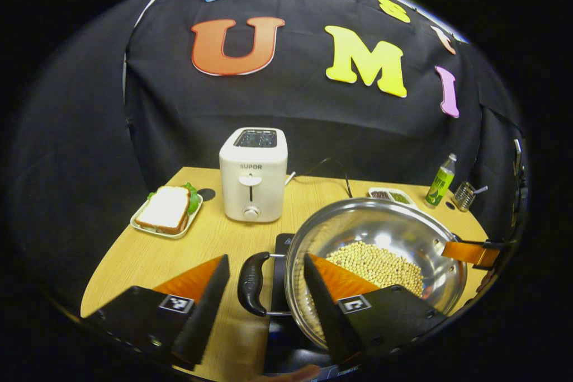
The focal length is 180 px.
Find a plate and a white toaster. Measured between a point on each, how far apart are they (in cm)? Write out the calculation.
Plate: pixel (175, 236), depth ≈ 27.7 cm
White toaster: pixel (253, 175), depth ≈ 29.6 cm
Difference in the image plane ≈ 18.9 cm
Depth difference = 29.6 - 27.7 = 1.9 cm
Total distance = √(difference in the image plane² + depth difference²) = √(18.9² + 1.9²) = 19.0 cm
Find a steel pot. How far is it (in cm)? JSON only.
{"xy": [390, 231], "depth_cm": 22.1}
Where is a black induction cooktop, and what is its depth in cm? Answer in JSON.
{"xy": [281, 246], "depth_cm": 25.5}
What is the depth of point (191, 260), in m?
0.255
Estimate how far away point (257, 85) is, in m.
0.518
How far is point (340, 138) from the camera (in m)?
0.613
